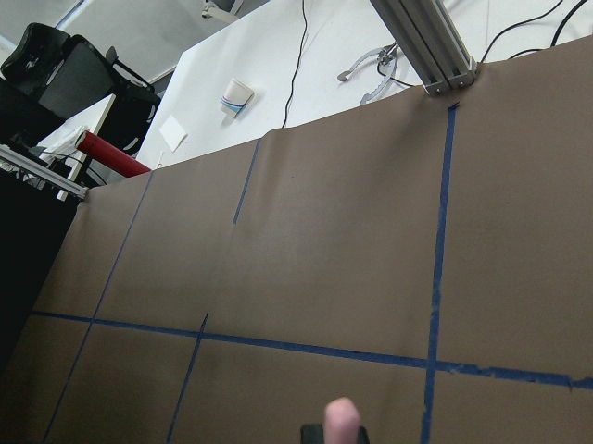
camera depth of the surface at (170, 115): 151 centimeters
lens-to-surface at (435, 339) distance: 47 centimeters
the surface at (171, 174) distance to camera: 106 centimeters
camera depth of the surface at (577, 32): 63 centimeters
the surface at (18, 286) depth: 117 centimeters
viewer distance to the surface at (202, 334): 72 centimeters
sensor-to-surface at (415, 277) distance: 51 centimeters
